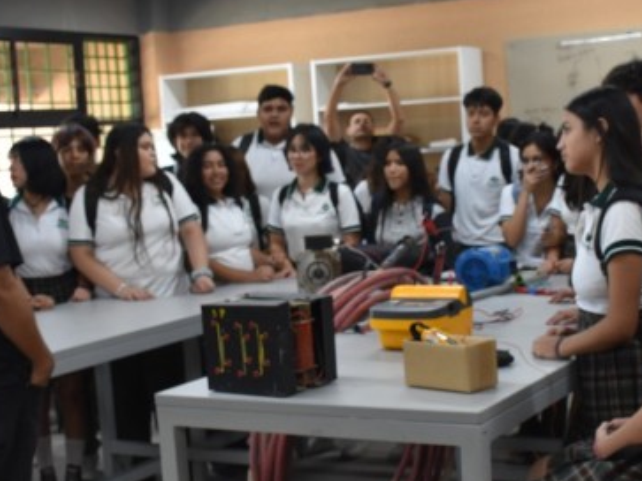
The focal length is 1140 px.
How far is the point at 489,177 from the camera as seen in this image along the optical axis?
227 inches

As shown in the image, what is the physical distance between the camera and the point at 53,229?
4795 millimetres

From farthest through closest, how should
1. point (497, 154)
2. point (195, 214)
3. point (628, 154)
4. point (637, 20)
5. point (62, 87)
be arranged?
point (62, 87) → point (637, 20) → point (497, 154) → point (195, 214) → point (628, 154)

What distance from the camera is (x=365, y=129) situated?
7.38 metres

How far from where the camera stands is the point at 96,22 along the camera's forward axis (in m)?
10.8

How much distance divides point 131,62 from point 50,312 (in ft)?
24.2

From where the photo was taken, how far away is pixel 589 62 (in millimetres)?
9002

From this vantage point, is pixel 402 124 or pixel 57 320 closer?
pixel 57 320

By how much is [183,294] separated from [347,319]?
1.37 meters

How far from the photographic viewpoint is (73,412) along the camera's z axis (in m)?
4.75

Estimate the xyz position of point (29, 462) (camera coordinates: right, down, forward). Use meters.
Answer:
(-0.74, 0.56, 2.92)

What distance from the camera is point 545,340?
9.34ft

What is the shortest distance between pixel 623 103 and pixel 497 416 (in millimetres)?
941

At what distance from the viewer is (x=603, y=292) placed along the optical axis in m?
2.80

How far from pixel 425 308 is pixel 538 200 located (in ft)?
7.33

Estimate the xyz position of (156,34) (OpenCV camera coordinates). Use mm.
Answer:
(-1599, -2007, 11311)

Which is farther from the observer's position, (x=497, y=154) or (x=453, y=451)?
(x=497, y=154)

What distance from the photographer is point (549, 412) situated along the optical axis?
4.29 m

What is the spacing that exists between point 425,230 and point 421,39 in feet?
17.4

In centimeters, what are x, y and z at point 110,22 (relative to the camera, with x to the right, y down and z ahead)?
(-199, -207, 1101)

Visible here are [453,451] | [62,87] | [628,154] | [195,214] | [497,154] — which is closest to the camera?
[628,154]

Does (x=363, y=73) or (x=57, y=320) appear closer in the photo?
(x=57, y=320)

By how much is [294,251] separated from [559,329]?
97.5 inches
